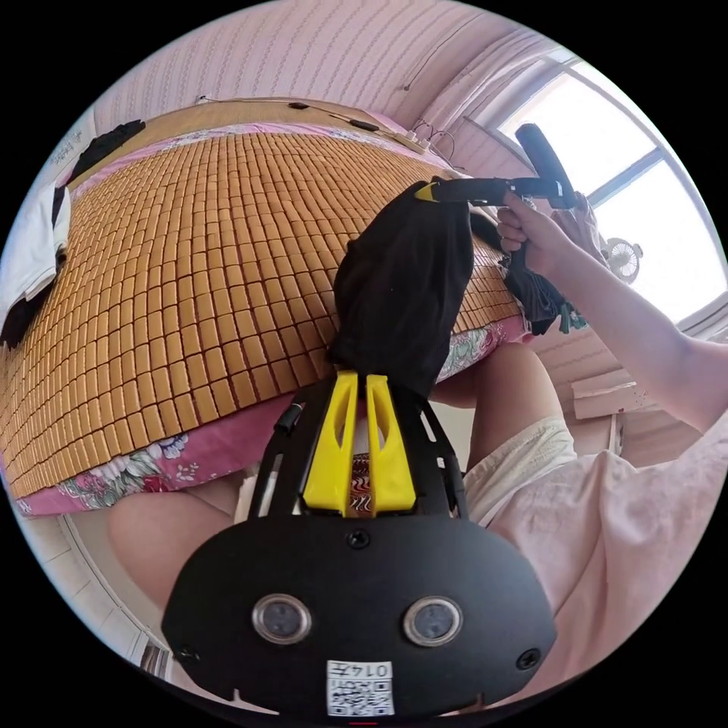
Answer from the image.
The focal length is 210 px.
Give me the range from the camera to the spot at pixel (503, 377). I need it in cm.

39.8

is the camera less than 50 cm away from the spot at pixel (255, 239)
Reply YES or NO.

YES.

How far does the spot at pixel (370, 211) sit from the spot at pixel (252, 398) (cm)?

45.8

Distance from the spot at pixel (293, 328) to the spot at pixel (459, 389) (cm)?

44.6

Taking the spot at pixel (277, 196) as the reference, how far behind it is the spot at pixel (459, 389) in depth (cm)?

20.8

